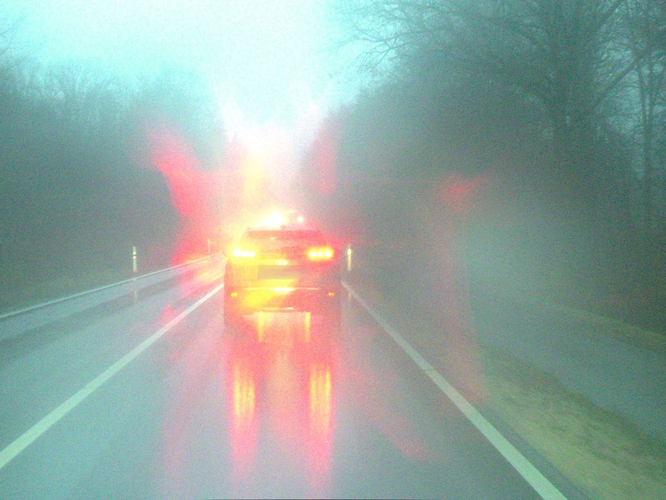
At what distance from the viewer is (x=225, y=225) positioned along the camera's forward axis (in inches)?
788

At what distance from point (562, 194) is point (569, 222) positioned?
886 mm

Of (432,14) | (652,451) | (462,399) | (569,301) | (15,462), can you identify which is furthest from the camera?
(569,301)

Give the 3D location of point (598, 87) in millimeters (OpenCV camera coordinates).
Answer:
(8033, -4872, 43224)

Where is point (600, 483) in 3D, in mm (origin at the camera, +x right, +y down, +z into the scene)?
(1634, 1421, 8759)

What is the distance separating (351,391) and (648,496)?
11857 millimetres

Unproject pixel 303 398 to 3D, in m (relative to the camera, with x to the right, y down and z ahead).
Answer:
(-0.42, 2.07, 20.02)

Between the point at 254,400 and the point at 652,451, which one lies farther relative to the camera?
the point at 254,400

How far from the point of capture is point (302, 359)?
20.1m

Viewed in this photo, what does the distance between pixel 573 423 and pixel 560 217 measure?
3311 cm

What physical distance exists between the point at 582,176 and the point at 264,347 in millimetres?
25822

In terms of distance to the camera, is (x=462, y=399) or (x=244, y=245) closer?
(x=462, y=399)

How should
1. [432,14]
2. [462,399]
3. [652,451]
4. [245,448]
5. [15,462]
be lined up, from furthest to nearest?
[432,14] → [245,448] → [462,399] → [652,451] → [15,462]

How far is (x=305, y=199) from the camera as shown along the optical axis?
20.0 m

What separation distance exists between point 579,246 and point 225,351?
25.9 metres

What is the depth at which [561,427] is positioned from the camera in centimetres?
1116

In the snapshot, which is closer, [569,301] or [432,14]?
[432,14]

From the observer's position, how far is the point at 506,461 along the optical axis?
31.4 ft

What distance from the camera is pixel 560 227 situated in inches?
1741

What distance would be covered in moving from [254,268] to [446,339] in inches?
113

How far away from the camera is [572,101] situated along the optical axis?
4348cm

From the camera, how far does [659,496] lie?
8305 millimetres

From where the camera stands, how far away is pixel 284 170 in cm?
2008
